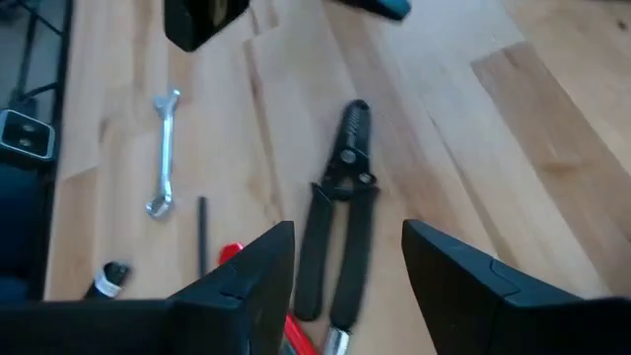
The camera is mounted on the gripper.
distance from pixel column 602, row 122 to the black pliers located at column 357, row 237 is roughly 17.3 centimeters
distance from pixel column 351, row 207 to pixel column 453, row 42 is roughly 15.6 centimeters
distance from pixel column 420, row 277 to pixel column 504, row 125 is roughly 17.3 centimeters
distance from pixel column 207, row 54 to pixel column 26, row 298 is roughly 28.1 centimeters
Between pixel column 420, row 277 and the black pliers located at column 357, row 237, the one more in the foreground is pixel column 420, row 277.
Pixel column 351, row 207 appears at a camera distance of 22.1 centimeters.
